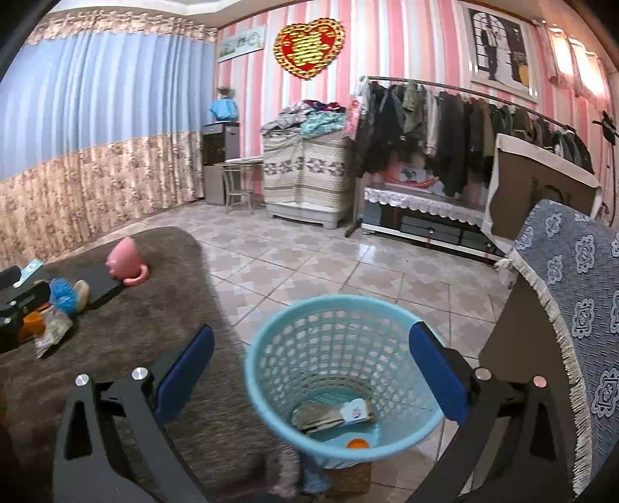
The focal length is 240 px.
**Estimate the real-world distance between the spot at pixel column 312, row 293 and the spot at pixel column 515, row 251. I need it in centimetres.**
My estimate is 94.9 centimetres.

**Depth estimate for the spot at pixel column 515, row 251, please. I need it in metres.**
Maybe 0.498 metres.

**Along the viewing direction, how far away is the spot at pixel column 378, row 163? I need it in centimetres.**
About 178.5 centimetres from the camera.

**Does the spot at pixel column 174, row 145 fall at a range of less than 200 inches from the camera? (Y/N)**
Y

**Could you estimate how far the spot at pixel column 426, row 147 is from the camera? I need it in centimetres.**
About 142.0 centimetres from the camera.

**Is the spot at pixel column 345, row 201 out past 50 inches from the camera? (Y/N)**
Y

